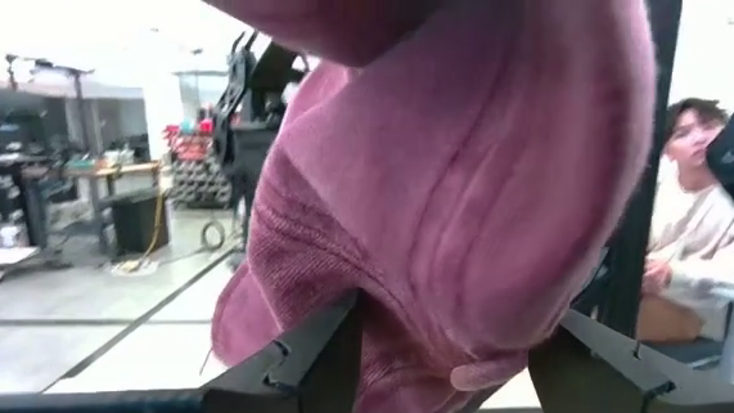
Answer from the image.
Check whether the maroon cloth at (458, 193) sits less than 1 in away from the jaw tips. No
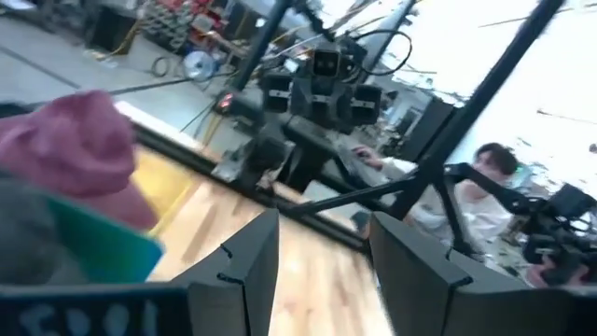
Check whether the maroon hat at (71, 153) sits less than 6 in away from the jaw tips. No
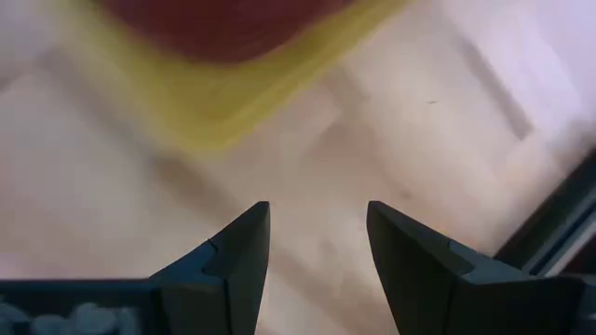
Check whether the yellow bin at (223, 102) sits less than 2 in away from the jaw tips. No
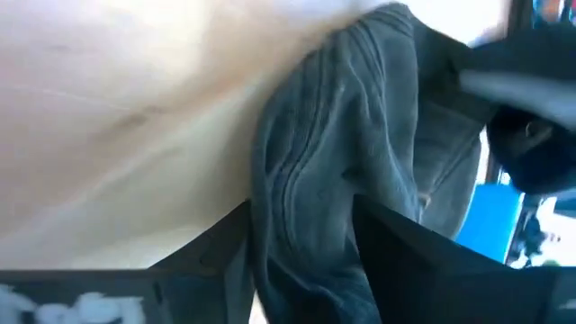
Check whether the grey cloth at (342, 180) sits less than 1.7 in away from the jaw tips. Yes
